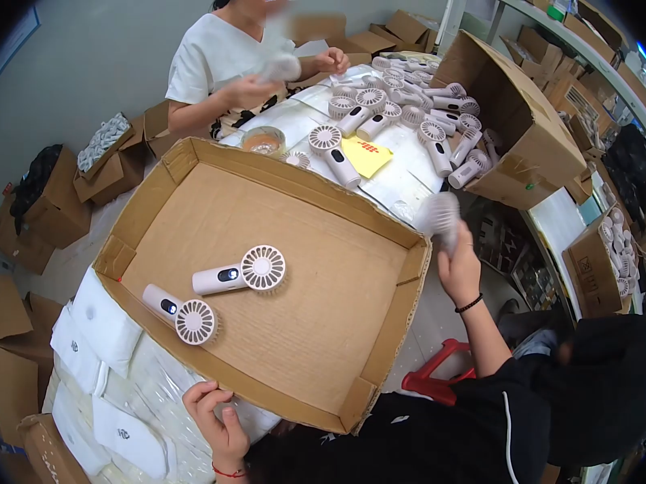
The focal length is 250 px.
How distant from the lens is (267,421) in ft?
0.926

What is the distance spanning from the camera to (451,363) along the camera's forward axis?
894 millimetres

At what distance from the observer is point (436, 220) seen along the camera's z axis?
34.4cm

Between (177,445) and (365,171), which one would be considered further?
(365,171)

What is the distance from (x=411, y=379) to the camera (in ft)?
3.025

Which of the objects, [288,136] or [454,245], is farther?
[288,136]

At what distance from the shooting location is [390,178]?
0.456 m

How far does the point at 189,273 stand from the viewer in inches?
13.93

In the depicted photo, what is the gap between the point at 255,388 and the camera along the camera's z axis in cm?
27.7

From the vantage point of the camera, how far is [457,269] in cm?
35.9

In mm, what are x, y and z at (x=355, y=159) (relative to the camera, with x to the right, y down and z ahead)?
(62, -157, 451)

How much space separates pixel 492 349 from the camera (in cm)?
29.8

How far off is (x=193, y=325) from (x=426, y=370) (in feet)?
3.181

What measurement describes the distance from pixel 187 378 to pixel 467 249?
0.490 m

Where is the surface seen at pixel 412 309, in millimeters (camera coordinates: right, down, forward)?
(112, 84, 290)

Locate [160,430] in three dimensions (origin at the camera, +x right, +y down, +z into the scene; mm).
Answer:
(-261, 297, 242)

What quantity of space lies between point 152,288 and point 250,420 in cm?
24.7

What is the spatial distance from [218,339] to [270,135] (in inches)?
14.79

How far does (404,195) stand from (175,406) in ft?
1.760

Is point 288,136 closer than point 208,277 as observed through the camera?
No

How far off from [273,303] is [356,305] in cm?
12.2
